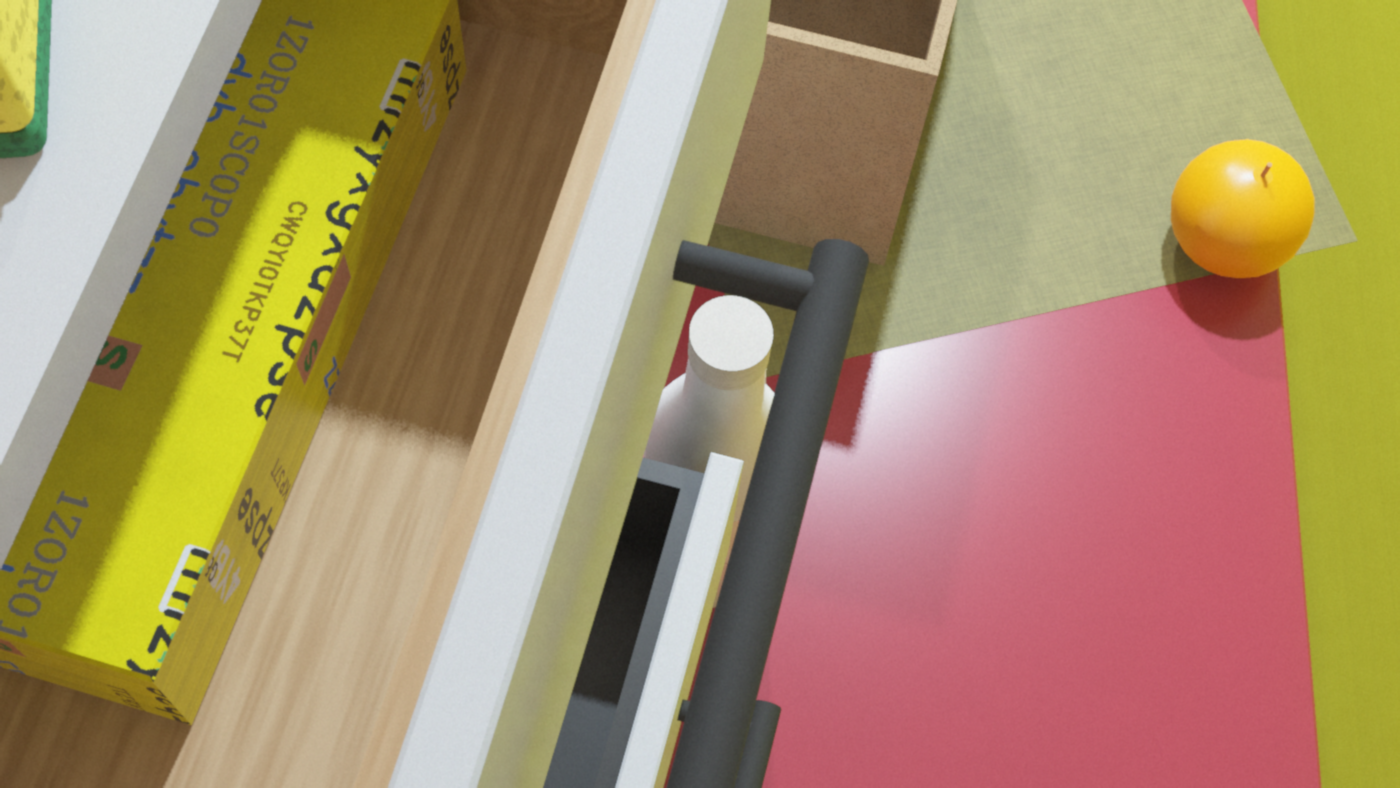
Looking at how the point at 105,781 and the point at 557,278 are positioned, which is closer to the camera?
the point at 557,278

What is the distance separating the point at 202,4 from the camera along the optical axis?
11.13 inches

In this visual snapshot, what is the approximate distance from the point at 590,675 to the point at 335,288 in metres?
0.359

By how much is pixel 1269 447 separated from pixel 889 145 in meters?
0.251

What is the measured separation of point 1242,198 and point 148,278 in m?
0.646

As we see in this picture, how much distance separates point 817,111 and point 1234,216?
222 millimetres

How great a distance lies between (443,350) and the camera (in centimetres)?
37.7

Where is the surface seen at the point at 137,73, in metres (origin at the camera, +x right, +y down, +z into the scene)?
(-0.088, -0.050, 0.277)

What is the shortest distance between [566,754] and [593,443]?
414mm

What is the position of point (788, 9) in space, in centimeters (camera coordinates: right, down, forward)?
(4.9, -21.3, 97.4)

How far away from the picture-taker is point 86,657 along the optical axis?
31.3cm

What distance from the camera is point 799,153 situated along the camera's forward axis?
0.840 metres

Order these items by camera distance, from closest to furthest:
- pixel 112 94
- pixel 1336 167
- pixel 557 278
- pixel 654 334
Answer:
pixel 112 94 → pixel 557 278 → pixel 654 334 → pixel 1336 167

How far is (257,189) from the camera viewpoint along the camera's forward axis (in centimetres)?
35.4

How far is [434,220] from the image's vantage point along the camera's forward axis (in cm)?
39.0

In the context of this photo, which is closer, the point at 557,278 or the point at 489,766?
the point at 489,766

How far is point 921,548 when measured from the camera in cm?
85.0

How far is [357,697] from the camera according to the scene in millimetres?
345

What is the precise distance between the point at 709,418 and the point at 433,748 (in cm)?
42.2

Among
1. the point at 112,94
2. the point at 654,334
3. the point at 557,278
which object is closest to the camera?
the point at 112,94

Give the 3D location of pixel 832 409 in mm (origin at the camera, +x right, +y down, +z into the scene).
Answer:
(66, 8, 878)

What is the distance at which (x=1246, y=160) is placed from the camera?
0.874 m
